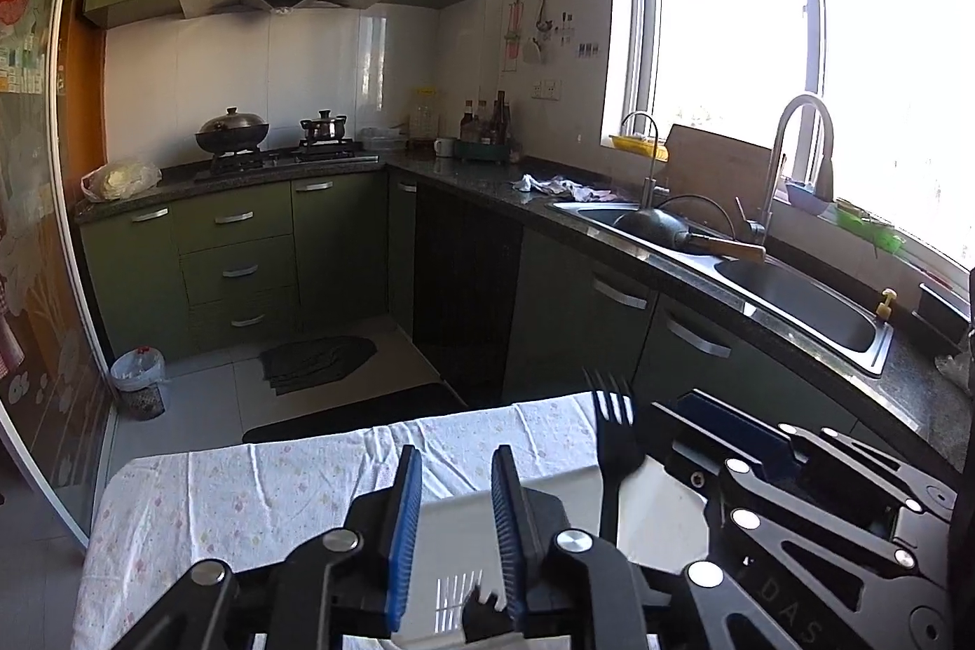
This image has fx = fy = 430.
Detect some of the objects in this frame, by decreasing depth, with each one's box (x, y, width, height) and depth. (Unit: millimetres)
green plastic basket: [454, 141, 56, 22]; 1709 mm
stainless steel pot: [300, 109, 47, 33]; 1631 mm
black floor mat: [243, 383, 223, 60]; 1592 mm
stainless steel pot: [196, 107, 73, 48]; 1377 mm
white plastic bag: [111, 346, 54, 46]; 1361 mm
trash bin: [110, 346, 56, 74]; 1293 mm
white plastic bag: [81, 160, 80, 42]; 1159 mm
wooden cutting board: [664, 124, 107, 115]; 954 mm

